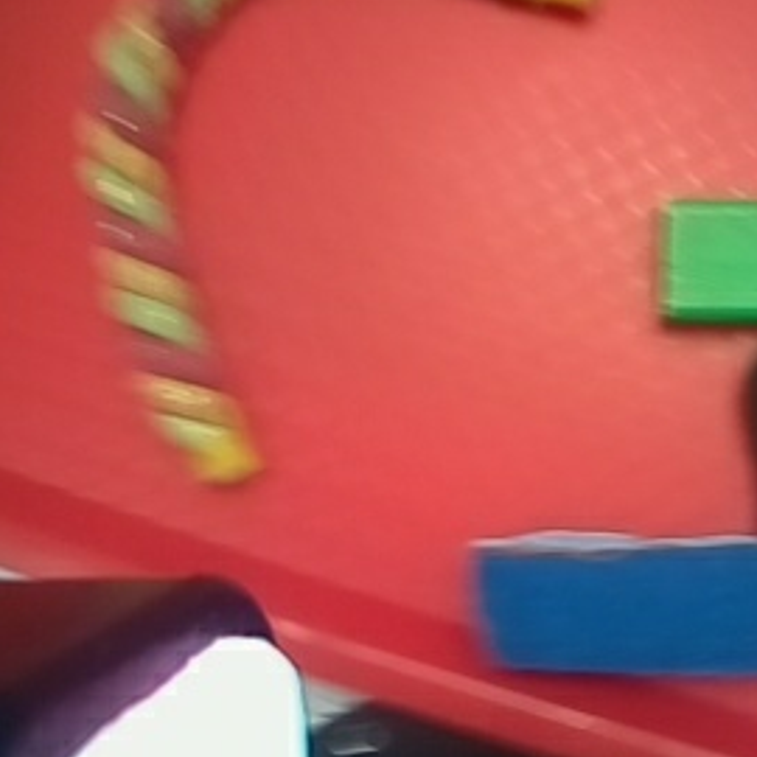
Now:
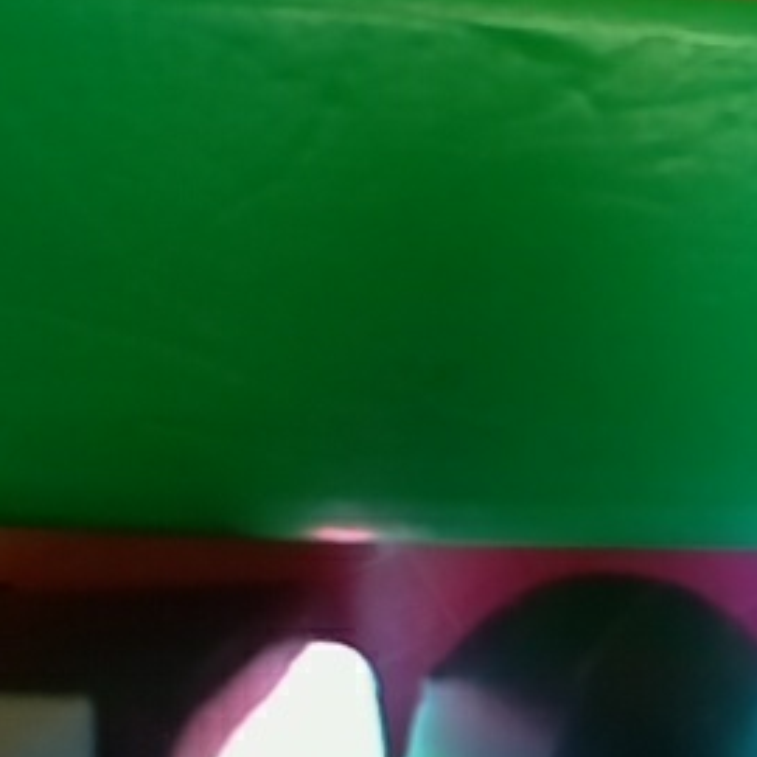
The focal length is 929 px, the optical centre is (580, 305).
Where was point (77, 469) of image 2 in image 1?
[743, 301]
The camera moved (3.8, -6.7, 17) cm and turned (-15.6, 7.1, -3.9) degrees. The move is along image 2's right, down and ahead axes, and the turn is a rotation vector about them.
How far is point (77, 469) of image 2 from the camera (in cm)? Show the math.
Same point in image 1: (743, 301)
Lens distortion: too large to triangulate
Depth by eye ≈ 4.5 cm
